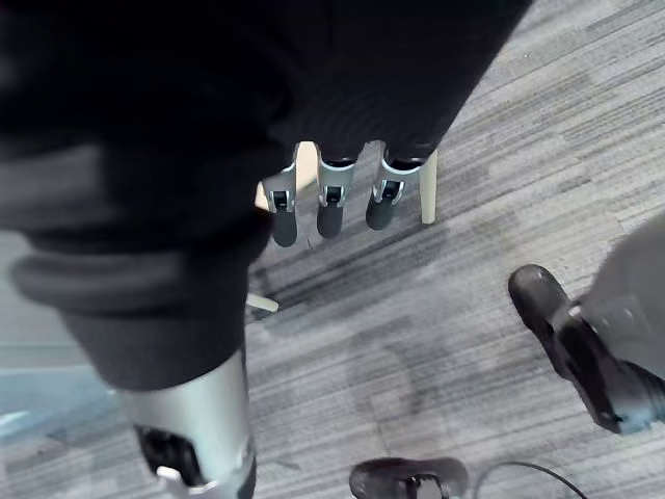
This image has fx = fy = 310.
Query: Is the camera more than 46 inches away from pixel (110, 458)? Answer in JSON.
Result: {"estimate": false}
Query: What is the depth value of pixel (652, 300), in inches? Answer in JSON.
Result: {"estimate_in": 6.4}
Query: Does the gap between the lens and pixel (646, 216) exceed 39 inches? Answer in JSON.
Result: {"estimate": false}
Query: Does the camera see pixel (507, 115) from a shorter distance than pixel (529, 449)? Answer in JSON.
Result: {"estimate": false}
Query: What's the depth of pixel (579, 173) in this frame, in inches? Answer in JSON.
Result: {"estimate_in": 21.4}
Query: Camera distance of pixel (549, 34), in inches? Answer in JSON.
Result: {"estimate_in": 23.5}
